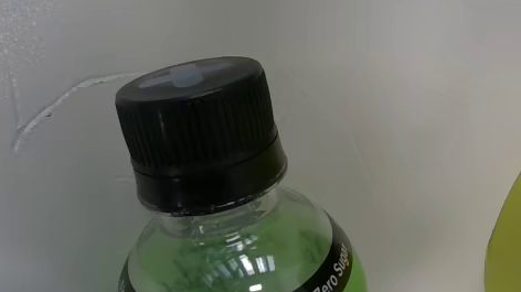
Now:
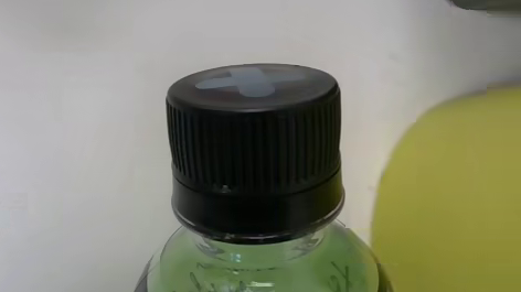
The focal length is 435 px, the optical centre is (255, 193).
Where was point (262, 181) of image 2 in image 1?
moved
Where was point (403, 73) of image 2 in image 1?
out of view
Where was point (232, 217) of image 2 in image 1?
moved
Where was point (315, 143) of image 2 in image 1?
on the gripper
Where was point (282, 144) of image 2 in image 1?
moved
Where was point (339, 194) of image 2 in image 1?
on the gripper
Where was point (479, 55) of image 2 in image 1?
out of view
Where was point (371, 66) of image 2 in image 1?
out of view
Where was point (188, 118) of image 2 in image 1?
on the gripper
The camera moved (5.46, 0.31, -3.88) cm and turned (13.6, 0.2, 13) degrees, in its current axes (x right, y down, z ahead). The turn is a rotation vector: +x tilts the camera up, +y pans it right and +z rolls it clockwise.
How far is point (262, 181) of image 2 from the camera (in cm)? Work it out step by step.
Match in image 1: it moved, so can't triangulate
Depth by eye ≈ 8.1 cm
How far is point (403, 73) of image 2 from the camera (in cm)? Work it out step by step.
Match in image 1: out of view, so can't triangulate
Depth by eye ≈ 23.2 cm
